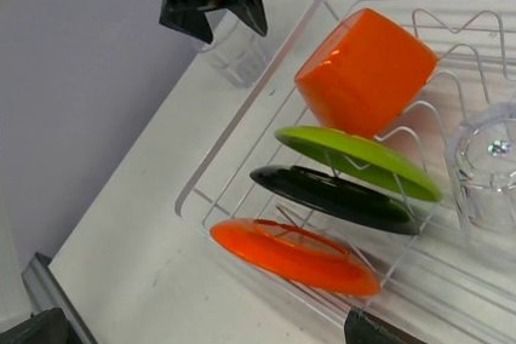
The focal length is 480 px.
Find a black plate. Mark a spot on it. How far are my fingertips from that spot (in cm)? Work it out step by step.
Where the fingertips would meet: at (202, 300), depth ≈ 14.9 cm
Black plate: at (344, 199), depth ≈ 35.7 cm
Ahead = object depth - fingertip depth = 35.7 - 14.9 = 20.8 cm
Right of the fingertips ≈ 10.4 cm
Down from the fingertips ≈ -5.0 cm
Straight-line distance = sqrt(ahead^2 + right^2 + down^2) = sqrt(20.8^2 + 10.4^2 + (-5.0)^2) = 23.8 cm
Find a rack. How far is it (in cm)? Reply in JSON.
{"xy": [508, 40], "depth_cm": 44.8}
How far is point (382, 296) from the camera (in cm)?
42.4
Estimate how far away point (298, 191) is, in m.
0.365
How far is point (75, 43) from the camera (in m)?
0.742
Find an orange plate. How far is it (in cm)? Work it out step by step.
Position in the image: (301, 256)
Edges: (212, 226), (377, 281)
Apparent span = sqrt((377 - 212)^2 + (281 - 226)^2) = 174 px
True span ≈ 13.9 cm
Distance = focal length * true span / apparent span = 480 * 13.9 / 174 = 38.3 cm
